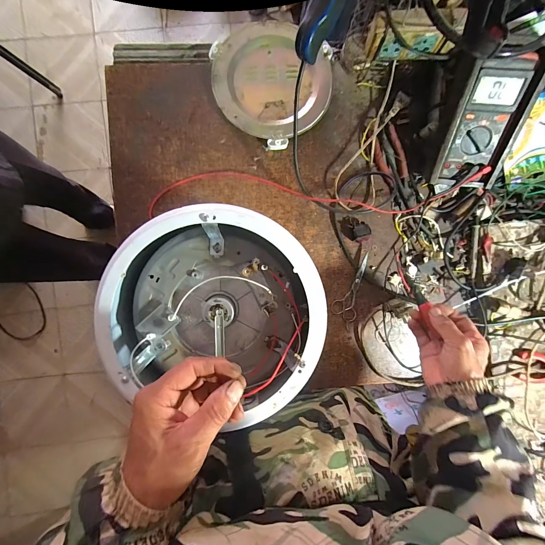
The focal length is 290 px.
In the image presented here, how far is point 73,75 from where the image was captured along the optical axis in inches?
46.45

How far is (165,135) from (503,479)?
0.650 metres

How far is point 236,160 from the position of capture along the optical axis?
0.507 metres

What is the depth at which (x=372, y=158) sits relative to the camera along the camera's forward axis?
51.9cm

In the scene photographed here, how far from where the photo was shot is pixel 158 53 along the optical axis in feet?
1.667

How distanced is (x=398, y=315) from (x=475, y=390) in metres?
0.177

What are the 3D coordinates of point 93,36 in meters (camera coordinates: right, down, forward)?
(-0.737, -0.974, 1.197)

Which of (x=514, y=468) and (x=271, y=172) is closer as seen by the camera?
(x=514, y=468)

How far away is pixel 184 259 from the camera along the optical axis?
36.7cm

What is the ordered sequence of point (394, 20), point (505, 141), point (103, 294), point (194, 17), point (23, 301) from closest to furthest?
point (103, 294) < point (394, 20) < point (505, 141) < point (23, 301) < point (194, 17)

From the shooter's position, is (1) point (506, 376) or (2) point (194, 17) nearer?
(1) point (506, 376)

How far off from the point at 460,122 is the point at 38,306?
4.718 ft

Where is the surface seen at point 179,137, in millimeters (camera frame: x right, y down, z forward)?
(-159, -230, 495)

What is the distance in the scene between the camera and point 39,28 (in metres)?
1.146

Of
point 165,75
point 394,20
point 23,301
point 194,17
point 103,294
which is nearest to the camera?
point 103,294

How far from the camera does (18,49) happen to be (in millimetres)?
1123

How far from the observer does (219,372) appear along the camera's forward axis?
0.857 ft

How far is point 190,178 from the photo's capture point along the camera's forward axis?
0.501 meters

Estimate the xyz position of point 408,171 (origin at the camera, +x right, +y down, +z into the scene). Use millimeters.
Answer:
(243, -182, 520)

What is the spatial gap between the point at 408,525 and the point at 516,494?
0.162 m

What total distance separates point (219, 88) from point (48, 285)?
108.7cm

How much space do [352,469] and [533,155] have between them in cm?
56.3

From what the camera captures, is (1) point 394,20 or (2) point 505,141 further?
(2) point 505,141
